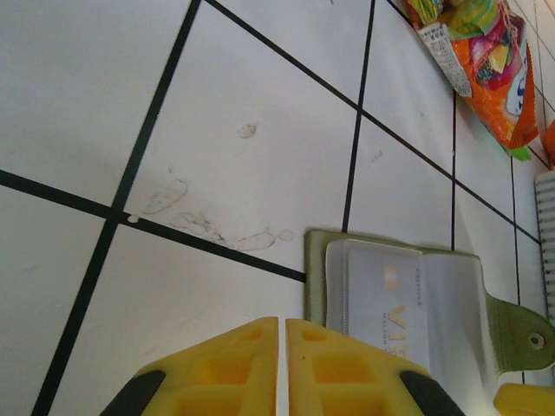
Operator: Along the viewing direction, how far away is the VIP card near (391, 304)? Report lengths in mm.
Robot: 159 millimetres
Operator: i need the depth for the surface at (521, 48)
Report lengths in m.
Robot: 0.251 metres
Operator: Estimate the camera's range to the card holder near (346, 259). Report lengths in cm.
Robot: 15.0 centimetres
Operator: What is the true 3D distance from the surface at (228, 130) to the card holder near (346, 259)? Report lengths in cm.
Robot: 7.4 centimetres
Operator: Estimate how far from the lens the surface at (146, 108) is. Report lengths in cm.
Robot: 11.9 centimetres
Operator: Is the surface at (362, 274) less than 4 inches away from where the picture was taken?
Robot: No
